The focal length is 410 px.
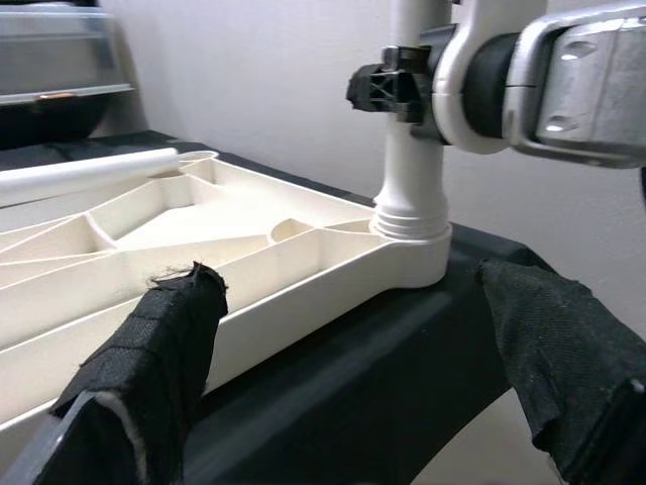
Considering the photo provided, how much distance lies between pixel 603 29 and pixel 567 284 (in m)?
0.09

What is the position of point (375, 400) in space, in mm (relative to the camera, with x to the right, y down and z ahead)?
(30, 95, 241)

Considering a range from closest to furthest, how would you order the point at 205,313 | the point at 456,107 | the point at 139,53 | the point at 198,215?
the point at 205,313, the point at 456,107, the point at 198,215, the point at 139,53

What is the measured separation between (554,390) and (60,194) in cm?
42.5

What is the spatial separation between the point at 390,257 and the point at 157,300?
218 mm

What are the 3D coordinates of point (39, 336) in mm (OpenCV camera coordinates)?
(-136, 47, 195)

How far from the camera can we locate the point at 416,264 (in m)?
0.29

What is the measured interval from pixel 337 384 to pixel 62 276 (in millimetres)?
177

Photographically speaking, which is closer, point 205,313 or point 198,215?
point 205,313

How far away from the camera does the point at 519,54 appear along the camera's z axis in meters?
0.15

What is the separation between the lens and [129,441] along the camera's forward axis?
0.06 m

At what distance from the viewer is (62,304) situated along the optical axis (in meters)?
0.25

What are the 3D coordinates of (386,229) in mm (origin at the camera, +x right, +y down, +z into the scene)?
(44, -7, 290)

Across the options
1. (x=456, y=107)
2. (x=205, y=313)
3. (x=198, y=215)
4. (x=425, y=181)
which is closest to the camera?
(x=205, y=313)

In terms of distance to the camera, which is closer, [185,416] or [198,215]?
[185,416]

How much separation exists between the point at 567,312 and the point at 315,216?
0.31 metres

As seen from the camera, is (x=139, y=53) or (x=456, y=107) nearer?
(x=456, y=107)

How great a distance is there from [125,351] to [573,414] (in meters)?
0.07

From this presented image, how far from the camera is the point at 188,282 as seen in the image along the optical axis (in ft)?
0.29

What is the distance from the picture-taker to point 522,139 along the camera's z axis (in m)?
0.16

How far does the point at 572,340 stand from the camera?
0.225 feet

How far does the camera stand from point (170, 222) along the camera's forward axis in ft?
1.40

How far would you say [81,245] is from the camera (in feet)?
1.11
